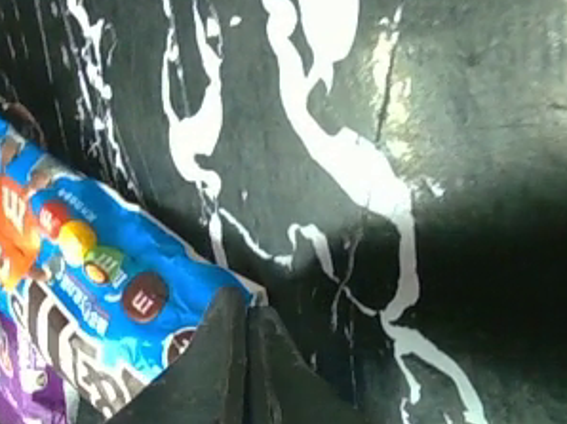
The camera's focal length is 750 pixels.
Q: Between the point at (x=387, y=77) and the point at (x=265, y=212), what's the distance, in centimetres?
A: about 4.4cm
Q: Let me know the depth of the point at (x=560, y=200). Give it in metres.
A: about 0.106m
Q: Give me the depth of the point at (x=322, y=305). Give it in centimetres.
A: about 14.9cm
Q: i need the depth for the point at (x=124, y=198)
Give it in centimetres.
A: about 19.1cm
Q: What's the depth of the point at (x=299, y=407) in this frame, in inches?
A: about 3.5in
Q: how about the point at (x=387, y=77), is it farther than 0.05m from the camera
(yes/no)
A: yes
